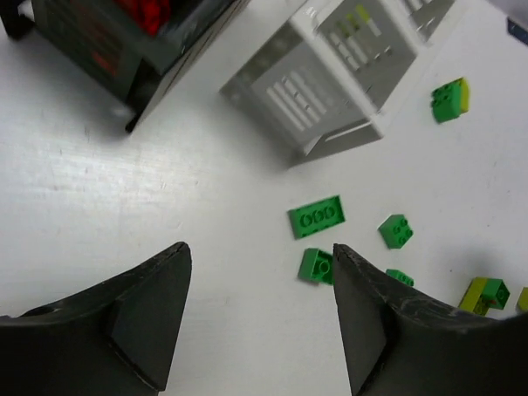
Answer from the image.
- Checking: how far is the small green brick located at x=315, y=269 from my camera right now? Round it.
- The camera is 36 cm from the small green brick located at x=315, y=269.
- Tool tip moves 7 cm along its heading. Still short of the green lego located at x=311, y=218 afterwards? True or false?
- true
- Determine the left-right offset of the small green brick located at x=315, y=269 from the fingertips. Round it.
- From here, 5 cm to the right.
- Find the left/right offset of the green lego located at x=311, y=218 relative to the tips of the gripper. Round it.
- It comes to 5 cm to the right.
